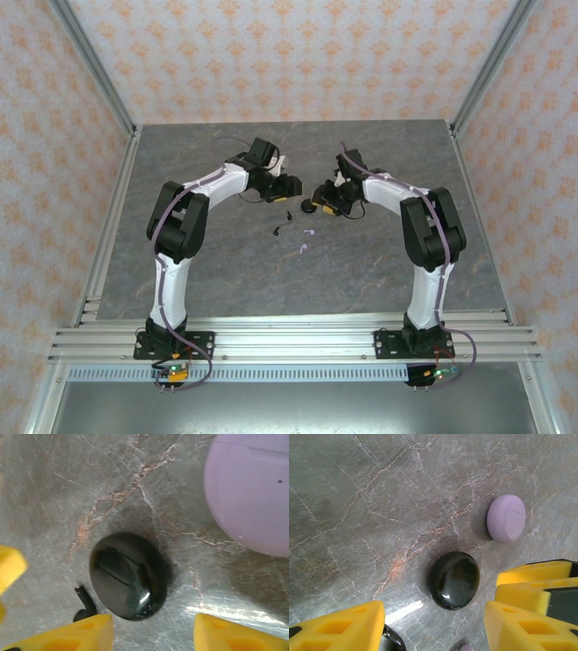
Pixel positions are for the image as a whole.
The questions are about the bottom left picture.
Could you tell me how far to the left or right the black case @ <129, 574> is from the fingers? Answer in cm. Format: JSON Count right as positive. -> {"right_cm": -1.1}
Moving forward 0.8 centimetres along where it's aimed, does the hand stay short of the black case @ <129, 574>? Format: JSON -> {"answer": true}
